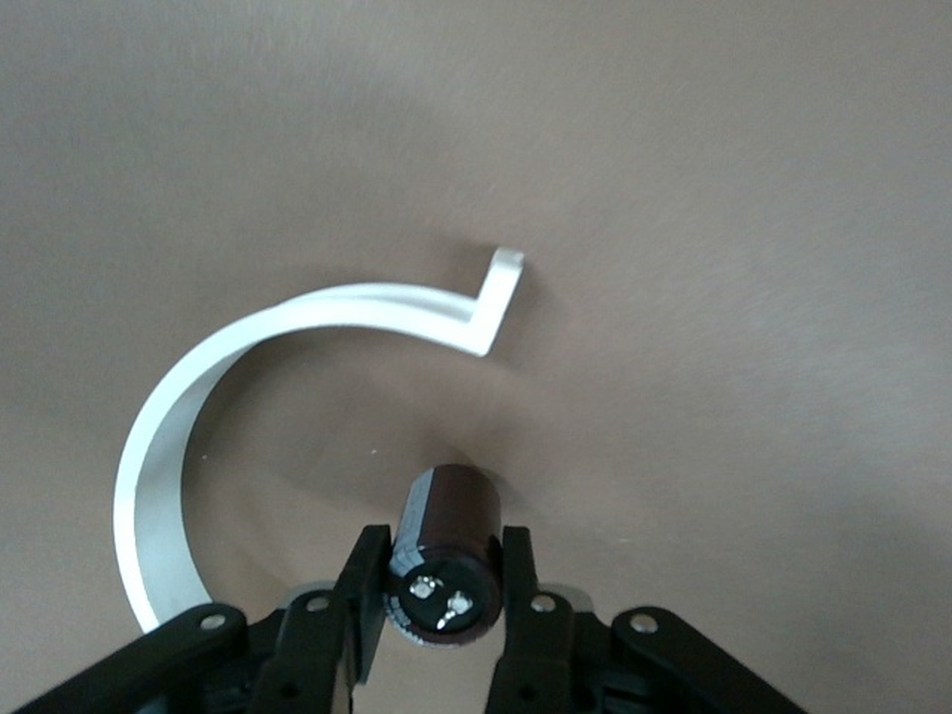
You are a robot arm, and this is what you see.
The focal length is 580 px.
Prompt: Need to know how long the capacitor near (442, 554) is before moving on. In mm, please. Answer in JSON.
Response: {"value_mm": 49}

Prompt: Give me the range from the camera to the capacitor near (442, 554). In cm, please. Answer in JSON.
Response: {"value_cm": 13.1}

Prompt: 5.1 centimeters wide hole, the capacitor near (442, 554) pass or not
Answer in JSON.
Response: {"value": true}

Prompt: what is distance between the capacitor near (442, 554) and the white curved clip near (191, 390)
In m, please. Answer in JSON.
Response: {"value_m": 0.087}

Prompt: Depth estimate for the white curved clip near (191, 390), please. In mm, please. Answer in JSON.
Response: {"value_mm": 162}

